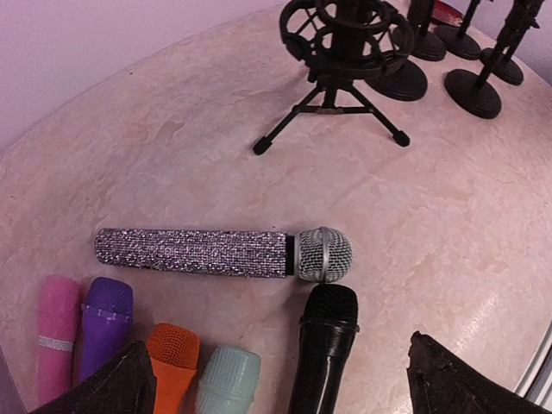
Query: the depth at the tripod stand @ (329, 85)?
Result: 33.2 centimetres
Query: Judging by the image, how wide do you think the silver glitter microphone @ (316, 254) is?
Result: 3.8 centimetres
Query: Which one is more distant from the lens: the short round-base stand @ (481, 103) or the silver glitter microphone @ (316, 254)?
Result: the short round-base stand
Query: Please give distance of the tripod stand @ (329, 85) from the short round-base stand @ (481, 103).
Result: 28.3 centimetres
